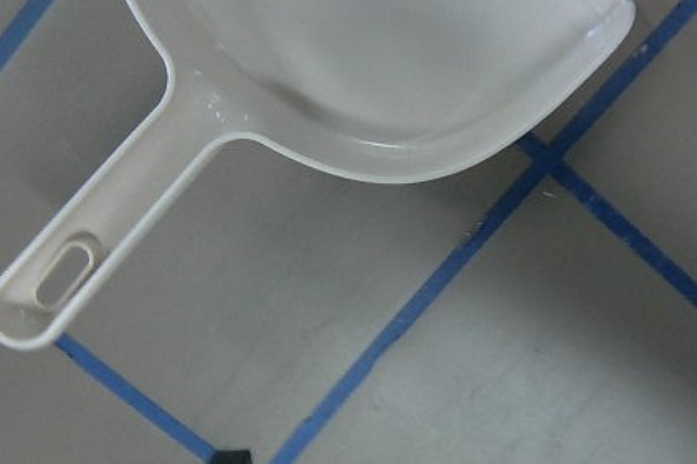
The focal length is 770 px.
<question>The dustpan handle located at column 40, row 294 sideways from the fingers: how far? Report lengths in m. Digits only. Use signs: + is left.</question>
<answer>0.175</answer>
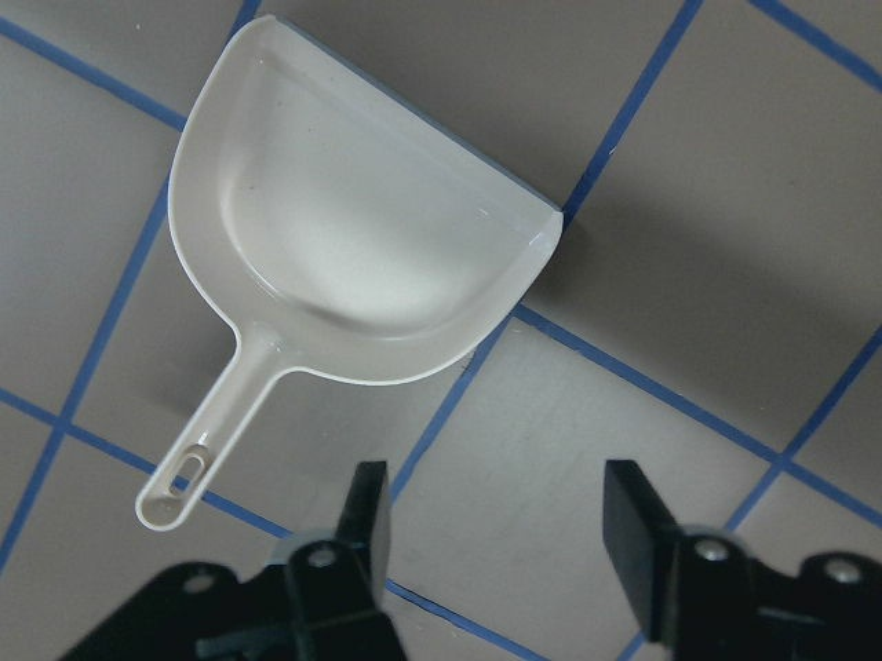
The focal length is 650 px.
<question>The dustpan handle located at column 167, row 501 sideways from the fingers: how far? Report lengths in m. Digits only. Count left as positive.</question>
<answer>0.187</answer>
